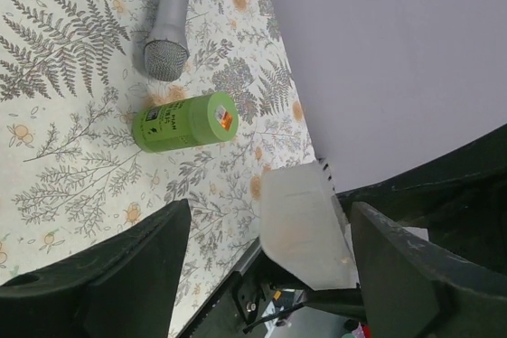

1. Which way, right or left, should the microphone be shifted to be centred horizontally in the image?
right
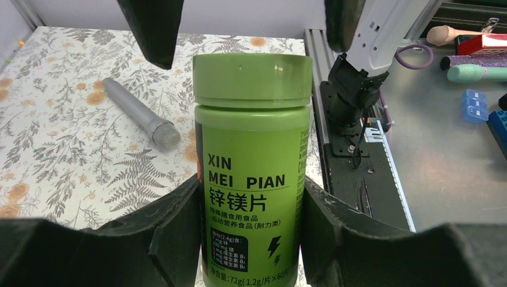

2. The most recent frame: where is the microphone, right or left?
left
